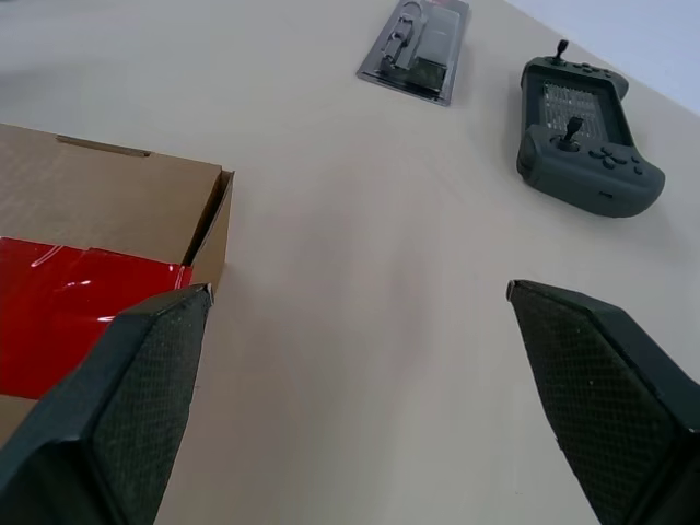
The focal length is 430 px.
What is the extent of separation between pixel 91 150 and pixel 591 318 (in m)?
0.176

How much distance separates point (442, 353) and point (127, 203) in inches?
5.93

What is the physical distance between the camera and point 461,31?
1.641 ft

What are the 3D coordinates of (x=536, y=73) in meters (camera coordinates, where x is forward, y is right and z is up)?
(0.402, 0.182, 0.177)

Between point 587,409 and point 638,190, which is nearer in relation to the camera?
point 587,409

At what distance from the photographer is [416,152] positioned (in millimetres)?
320

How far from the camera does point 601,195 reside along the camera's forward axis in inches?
11.62

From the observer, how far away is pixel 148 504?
0.218ft

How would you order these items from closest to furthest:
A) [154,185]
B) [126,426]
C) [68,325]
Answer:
1. [126,426]
2. [68,325]
3. [154,185]

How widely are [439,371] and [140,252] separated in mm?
137

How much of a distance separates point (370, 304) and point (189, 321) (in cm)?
13.9

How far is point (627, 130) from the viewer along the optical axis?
333 mm

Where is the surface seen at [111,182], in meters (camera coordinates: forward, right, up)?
(0.159, -0.086, 0.030)

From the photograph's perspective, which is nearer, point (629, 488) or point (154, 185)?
point (629, 488)

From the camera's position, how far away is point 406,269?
0.790 ft

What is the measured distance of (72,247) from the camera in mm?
138

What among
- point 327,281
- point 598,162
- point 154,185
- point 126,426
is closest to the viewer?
point 126,426

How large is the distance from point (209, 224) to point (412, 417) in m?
0.115

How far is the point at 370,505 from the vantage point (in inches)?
6.21

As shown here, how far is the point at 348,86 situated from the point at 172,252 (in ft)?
0.909

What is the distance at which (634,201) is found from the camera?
0.953 ft

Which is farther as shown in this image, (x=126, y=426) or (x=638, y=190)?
(x=638, y=190)

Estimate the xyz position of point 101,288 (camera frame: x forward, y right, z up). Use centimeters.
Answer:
(13.1, -7.4, -0.8)
